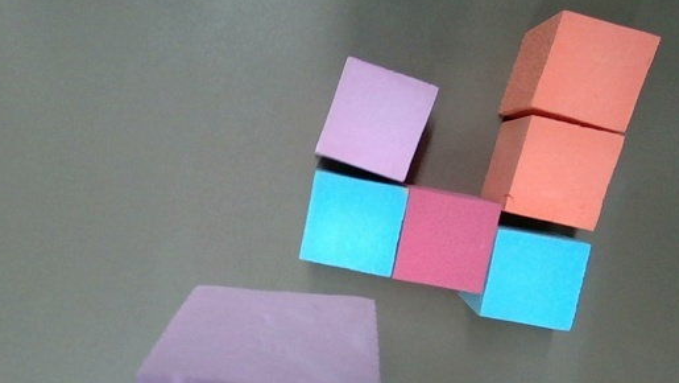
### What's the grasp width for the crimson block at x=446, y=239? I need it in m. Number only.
0.059

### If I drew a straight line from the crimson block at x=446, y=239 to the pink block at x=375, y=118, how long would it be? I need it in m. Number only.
0.089

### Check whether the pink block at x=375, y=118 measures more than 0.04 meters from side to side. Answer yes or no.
Yes.

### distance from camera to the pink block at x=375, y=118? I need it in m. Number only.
0.317

